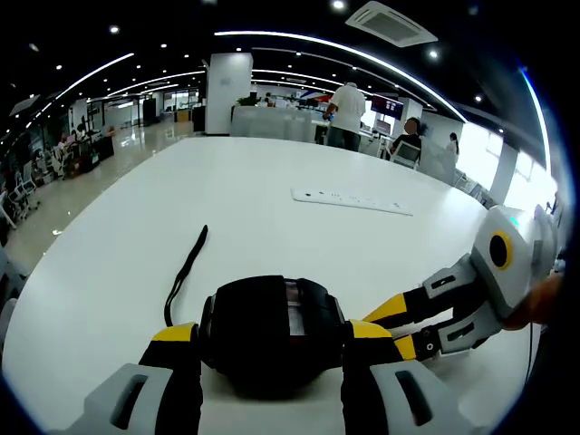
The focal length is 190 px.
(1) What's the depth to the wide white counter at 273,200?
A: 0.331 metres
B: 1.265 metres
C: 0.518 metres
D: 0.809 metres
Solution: A
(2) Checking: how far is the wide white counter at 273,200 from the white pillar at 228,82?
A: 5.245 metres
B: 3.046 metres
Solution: A
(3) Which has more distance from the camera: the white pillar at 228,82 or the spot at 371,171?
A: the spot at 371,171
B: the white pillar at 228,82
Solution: B
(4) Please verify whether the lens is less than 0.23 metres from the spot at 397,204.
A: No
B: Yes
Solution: A
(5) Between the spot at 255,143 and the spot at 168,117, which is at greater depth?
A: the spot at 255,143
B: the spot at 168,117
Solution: B
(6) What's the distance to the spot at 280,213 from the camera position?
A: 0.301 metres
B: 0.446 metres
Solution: A
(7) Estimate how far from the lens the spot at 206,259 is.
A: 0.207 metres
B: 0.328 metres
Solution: A
